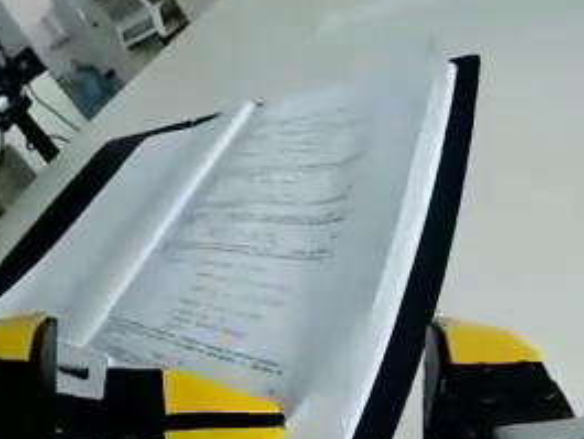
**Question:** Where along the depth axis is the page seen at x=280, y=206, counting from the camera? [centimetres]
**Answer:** The page seen at x=280, y=206 sits about 28.0 cm away.

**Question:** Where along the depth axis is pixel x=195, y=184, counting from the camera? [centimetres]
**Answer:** Pixel x=195, y=184 sits about 35.3 cm away.

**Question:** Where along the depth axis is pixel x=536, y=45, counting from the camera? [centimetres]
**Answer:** Pixel x=536, y=45 sits about 27.3 cm away.

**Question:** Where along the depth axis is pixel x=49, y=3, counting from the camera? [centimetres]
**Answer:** Pixel x=49, y=3 sits about 363.3 cm away.

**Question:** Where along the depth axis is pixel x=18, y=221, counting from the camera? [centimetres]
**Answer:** Pixel x=18, y=221 sits about 54.4 cm away.

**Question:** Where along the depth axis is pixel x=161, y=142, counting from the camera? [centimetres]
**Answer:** Pixel x=161, y=142 sits about 48.0 cm away.

